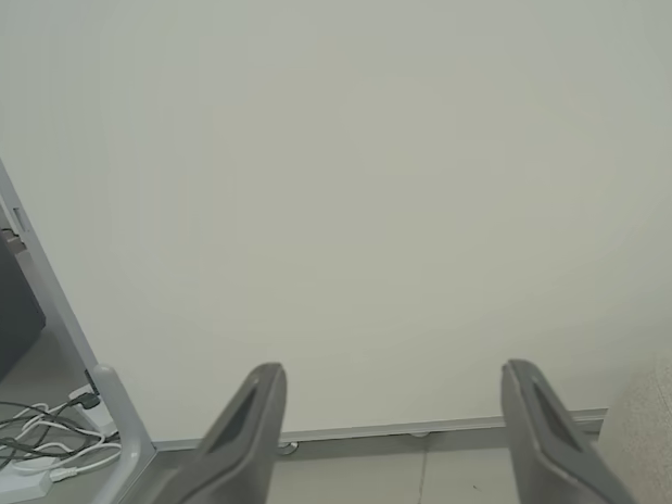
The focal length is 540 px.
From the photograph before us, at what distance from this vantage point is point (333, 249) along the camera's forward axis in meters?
0.73

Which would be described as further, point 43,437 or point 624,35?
point 43,437

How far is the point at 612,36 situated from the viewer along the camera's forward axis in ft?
1.89

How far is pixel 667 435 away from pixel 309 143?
19.50 inches

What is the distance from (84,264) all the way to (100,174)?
0.14m

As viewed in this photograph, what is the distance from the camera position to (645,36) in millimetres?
569

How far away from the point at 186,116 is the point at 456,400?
21.53 inches

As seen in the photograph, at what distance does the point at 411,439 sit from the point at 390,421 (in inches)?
3.23

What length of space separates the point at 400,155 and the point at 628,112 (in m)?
0.27

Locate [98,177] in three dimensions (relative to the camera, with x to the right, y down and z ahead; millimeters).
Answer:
(-312, -96, 745)

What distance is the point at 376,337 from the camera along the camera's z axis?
0.77 metres

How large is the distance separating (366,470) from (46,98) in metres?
0.69

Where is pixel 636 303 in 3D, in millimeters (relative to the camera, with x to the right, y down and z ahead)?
(404, 70, 684)

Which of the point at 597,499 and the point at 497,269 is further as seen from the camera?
the point at 497,269

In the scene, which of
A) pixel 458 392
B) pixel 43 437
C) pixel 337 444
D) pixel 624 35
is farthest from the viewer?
pixel 43 437

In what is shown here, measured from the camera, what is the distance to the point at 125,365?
86.4 cm

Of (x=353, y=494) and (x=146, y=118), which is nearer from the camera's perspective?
(x=146, y=118)

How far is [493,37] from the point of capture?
0.60 meters

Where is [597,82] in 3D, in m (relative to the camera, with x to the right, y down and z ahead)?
(0.296, -0.192, 0.595)

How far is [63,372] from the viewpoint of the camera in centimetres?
148.5

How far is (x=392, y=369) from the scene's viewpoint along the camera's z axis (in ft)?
2.59

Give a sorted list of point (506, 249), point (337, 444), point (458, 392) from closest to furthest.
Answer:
point (506, 249), point (458, 392), point (337, 444)

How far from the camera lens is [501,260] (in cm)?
69.4
